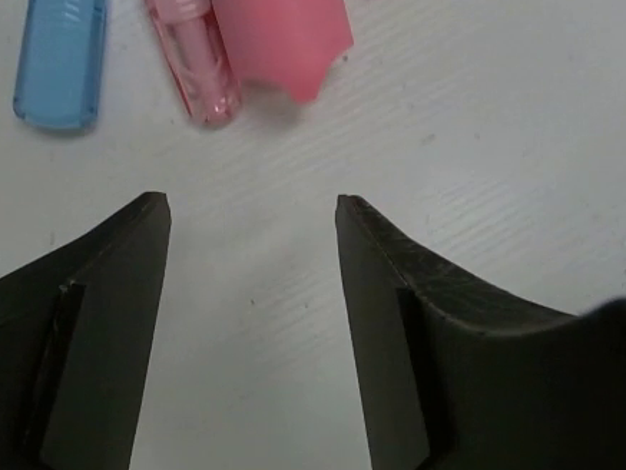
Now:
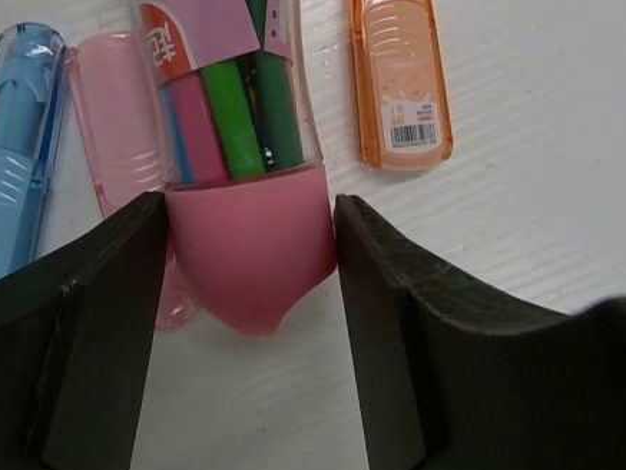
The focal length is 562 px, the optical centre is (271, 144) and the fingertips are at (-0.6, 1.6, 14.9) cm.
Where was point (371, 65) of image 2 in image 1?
out of view
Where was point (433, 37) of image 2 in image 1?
out of view
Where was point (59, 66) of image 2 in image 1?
out of view
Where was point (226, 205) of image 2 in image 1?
out of view
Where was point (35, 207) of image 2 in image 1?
[97, 31]
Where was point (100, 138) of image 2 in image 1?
out of view
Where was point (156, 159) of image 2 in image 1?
out of view
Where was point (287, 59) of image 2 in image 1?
out of view
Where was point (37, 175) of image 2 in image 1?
[98, 3]
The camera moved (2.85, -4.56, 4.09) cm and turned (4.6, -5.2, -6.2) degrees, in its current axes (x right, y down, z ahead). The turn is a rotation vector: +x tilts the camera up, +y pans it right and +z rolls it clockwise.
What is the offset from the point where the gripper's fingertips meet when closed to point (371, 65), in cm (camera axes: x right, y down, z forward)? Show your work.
Match in image 1: out of view, so can't triangulate
Estimated depth ≈ 16.0 cm
Right of the camera = (x - centre x) * depth / focal length = (371 - 271) * 16.0 / 562 = 2.8 cm
Down from the camera = (y - centre y) * depth / focal length = (65 - 144) * 16.0 / 562 = -2.2 cm
Offset = (right, down, depth) - fingertips = (2.8, -2.2, 16.0) - (-0.6, 1.6, 14.9) = (3.4, -3.8, 1.1) cm
Would closing now pinch that exact spot? no
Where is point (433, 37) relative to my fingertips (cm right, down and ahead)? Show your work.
Match in image 1: out of view, so can't triangulate
Estimated depth ≈ 16.2 cm
Right of the camera = (x - centre x) * depth / focal length = (433 - 271) * 16.2 / 562 = 4.7 cm
Down from the camera = (y - centre y) * depth / focal length = (37 - 144) * 16.2 / 562 = -3.1 cm
Offset = (right, down, depth) - fingertips = (4.7, -3.1, 16.2) - (-0.6, 1.6, 14.9) = (5.3, -4.7, 1.3) cm
Would closing now pinch that exact spot? no
